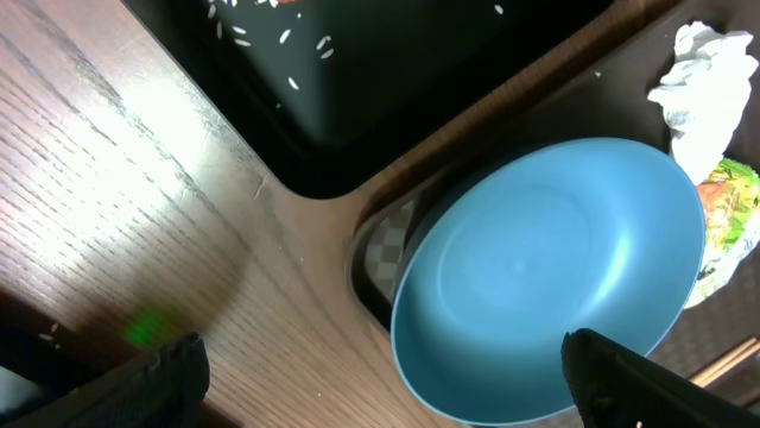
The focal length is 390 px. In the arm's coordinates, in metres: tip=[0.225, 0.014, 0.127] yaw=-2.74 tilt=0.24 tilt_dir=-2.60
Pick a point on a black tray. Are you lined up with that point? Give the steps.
Black tray: at (447, 48)
Spot straight below the gripper: (330, 199)
Offset right in the image ≈ 0.068 m
Offset up in the image ≈ 0.067 m
Image right, in the arm's axes = (cos(yaw), sin(yaw)) = (cos(-2.74), sin(-2.74)) = (-0.920, -0.391)
Image up, in the arm's axes = (-sin(yaw), cos(yaw)) = (0.391, -0.920)
Move = offset right · image right + offset up · image up = 0.068 · (-0.920, -0.391) + 0.067 · (0.391, -0.920) = (-0.036, -0.088) m
Target = tip + move = (0.225, 0.014) + (-0.036, -0.088) = (0.189, -0.074) m
Length of the move = √((-0.036)² + (-0.088)²) = 0.095 m
Lined up (within 0.02 m)? 0.095 ≥ 0.02, so no
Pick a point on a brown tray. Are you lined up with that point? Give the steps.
Brown tray: at (600, 106)
Spot straight below the gripper: (330, 199)
Offset right in the image ≈ 0.169 m
Offset up in the image ≈ 0.035 m
Image right, in the arm's axes = (cos(yaw), sin(yaw)) = (cos(-2.74), sin(-2.74)) = (-0.920, -0.391)
Image up, in the arm's axes = (-sin(yaw), cos(yaw)) = (0.391, -0.920)
Move = offset right · image right + offset up · image up = 0.169 · (-0.920, -0.391) + 0.035 · (0.391, -0.920) = (-0.142, -0.098) m
Target = tip + move = (0.225, 0.014) + (-0.142, -0.098) = (0.083, -0.084) m
Length of the move = √((-0.142)² + (-0.098)²) = 0.173 m
Lined up (within 0.02 m)? 0.173 ≥ 0.02, so no
